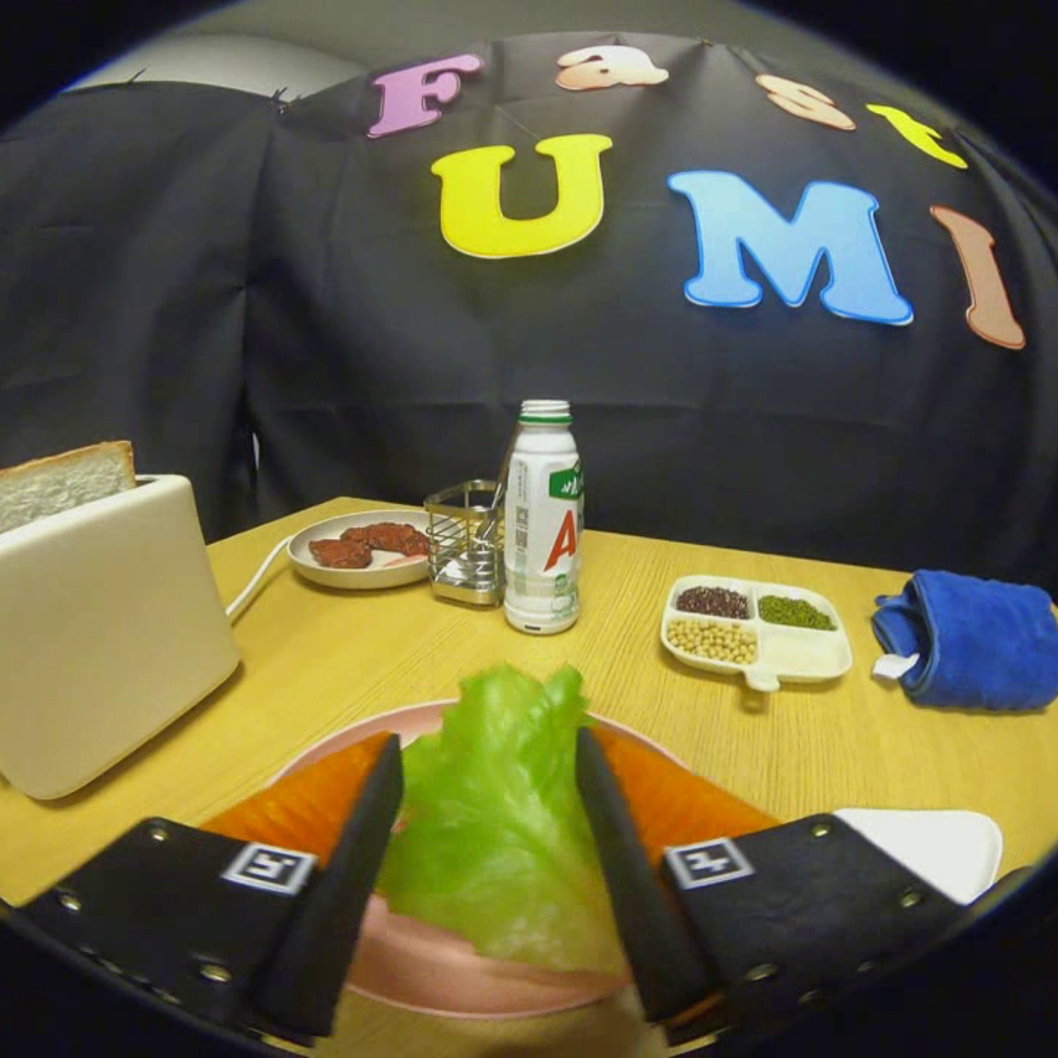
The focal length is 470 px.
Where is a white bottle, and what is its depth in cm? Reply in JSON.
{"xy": [544, 520], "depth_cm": 33.1}
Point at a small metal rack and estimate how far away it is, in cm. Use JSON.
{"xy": [466, 541], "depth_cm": 40.1}
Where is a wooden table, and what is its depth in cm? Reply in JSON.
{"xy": [363, 663], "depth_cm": 32.9}
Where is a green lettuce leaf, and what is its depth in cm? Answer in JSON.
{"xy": [497, 825], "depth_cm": 11.3}
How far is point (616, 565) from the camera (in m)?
0.498
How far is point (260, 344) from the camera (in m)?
0.784
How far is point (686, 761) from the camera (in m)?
0.218
